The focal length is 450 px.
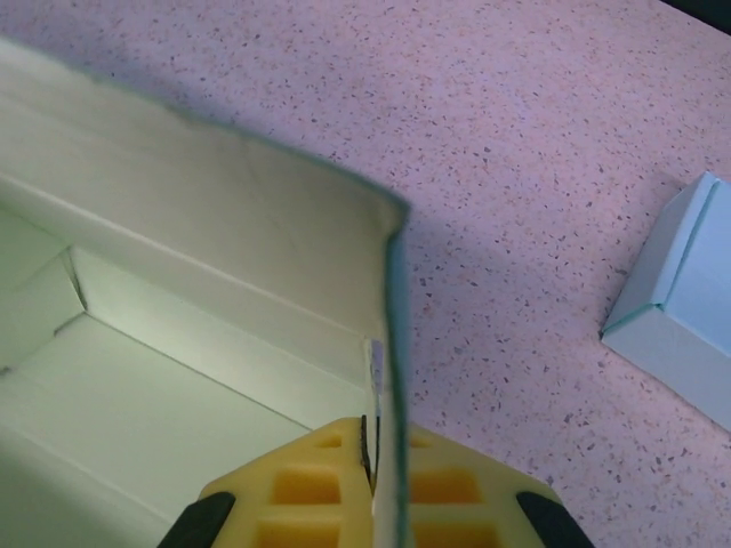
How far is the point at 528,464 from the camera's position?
207mm

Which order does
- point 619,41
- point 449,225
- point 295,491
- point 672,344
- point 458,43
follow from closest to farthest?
point 295,491, point 672,344, point 449,225, point 458,43, point 619,41

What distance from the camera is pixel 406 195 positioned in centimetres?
26.0

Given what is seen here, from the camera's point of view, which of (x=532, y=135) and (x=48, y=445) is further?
(x=532, y=135)

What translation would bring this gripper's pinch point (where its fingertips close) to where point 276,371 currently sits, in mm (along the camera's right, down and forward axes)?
(-39, 5, 96)

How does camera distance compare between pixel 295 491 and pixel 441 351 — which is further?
pixel 441 351

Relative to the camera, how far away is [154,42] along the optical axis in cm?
28.2

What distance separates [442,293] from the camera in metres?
0.237

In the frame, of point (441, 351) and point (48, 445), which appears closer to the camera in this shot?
point (48, 445)

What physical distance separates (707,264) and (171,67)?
1.048ft

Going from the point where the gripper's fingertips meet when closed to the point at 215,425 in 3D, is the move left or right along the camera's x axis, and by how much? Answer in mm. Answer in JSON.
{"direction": "left", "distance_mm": 65}

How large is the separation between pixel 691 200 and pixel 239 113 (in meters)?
0.258

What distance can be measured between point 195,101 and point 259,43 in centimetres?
6.4

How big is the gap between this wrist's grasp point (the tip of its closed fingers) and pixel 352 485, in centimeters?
2.9

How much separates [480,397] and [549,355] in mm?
46

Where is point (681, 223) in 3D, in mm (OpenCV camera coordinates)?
(162, -29, 228)

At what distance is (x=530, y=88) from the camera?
12.35 inches

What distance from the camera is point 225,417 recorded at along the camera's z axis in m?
0.189

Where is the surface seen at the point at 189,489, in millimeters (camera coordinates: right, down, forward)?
(-70, 82, 173)

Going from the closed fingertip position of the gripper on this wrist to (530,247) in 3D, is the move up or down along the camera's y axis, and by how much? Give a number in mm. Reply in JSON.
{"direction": "up", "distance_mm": 53}

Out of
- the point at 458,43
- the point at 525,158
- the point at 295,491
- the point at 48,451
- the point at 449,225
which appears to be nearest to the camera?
the point at 295,491

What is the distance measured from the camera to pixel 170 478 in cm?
17.3

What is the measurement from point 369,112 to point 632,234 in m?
0.179

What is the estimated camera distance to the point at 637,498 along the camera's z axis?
0.207 meters

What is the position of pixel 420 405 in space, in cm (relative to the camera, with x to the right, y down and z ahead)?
(2.5, 6.0, 21.1)

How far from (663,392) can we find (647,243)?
0.283 ft

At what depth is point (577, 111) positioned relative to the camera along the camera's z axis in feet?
1.020
